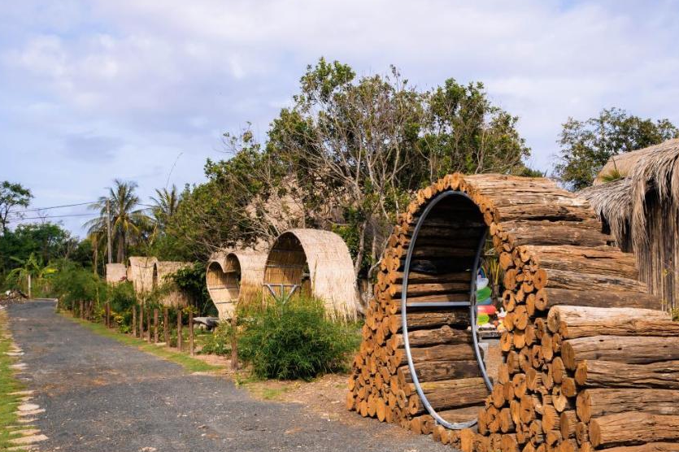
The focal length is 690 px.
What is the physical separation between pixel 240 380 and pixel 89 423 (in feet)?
9.10

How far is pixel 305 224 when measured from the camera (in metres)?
20.5

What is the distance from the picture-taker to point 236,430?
6773 mm

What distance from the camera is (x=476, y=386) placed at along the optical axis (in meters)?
6.99

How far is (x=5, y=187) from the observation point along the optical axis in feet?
222

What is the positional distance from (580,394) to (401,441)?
218 cm

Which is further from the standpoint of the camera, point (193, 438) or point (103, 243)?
point (103, 243)

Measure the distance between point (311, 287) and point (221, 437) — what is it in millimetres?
6933

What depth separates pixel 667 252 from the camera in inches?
395

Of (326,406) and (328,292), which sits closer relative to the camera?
(326,406)

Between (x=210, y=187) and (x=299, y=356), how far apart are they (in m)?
12.6

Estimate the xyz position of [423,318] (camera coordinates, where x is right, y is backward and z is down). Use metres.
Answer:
(0.88, -7.20, 0.97)

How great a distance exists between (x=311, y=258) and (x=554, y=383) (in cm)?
862

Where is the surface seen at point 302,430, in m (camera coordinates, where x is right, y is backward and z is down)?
(-0.35, -6.67, 1.99)

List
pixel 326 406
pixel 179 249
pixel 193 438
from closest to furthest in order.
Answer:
1. pixel 193 438
2. pixel 326 406
3. pixel 179 249

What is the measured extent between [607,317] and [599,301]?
286 mm

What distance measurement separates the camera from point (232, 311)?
17404 millimetres

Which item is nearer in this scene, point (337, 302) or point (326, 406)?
point (326, 406)

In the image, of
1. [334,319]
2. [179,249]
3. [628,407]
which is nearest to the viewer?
[628,407]

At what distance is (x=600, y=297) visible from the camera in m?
5.00

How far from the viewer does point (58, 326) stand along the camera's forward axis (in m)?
23.3

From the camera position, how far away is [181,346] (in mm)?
14902

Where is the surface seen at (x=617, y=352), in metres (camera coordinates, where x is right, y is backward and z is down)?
(1.86, -4.53, 0.85)
